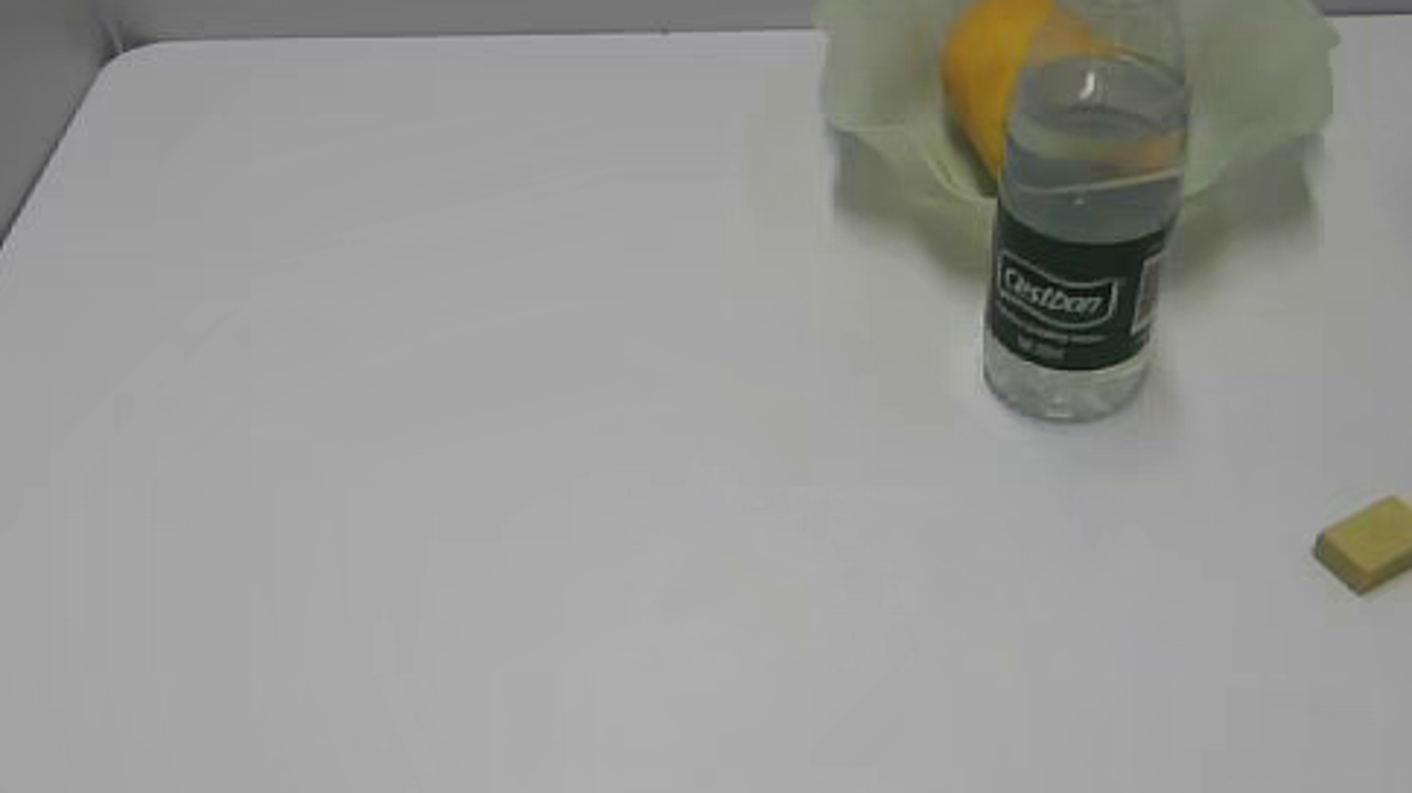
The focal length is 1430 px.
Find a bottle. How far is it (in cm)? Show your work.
Pixel: (1098, 100)
Endpoints: (1005, 161), (1179, 181)
Span in pixels = √((1179 − 1005)² + (181 − 161)²) = 175 px
Real span ≈ 5.4 cm
Distance = focal length × real span ÷ span in pixels = 1430 × 5.4 ÷ 175 = 44.1 cm
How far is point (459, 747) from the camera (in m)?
0.415
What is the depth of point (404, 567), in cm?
46.2
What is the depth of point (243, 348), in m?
0.533
